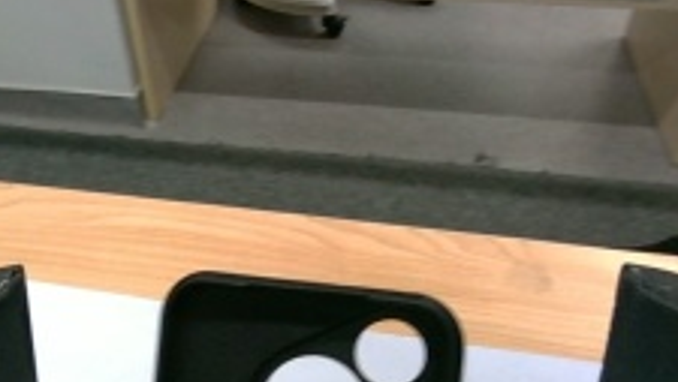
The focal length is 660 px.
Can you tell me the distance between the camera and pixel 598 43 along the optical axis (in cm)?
190.1

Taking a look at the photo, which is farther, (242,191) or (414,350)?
(242,191)

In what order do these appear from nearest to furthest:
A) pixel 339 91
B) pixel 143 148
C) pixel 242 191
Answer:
1. pixel 242 191
2. pixel 143 148
3. pixel 339 91

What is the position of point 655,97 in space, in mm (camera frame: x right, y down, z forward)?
(722, -210, 1632)

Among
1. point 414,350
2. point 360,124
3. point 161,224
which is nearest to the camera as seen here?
point 414,350

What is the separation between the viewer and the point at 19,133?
150.5 cm

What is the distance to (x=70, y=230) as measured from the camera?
15.04 inches

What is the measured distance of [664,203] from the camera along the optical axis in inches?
55.10

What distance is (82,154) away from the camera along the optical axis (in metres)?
1.455

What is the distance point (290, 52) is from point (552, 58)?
0.689m

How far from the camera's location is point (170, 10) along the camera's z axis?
1575mm

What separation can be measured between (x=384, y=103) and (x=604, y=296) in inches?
51.68

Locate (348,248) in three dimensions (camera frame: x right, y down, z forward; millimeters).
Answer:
(4, 33, 376)

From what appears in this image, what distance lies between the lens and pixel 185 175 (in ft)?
4.641

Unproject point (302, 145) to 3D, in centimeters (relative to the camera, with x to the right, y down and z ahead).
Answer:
(-8.7, -10.0, 150.6)

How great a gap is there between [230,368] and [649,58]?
1.739 m

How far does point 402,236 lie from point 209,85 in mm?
1386

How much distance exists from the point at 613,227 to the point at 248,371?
50.89 inches

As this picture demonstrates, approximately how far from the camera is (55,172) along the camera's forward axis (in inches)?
55.27

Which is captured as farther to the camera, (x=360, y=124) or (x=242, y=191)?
(x=360, y=124)

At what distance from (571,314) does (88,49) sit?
4.336ft

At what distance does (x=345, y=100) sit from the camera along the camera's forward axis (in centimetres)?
164.6

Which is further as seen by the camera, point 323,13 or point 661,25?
point 323,13
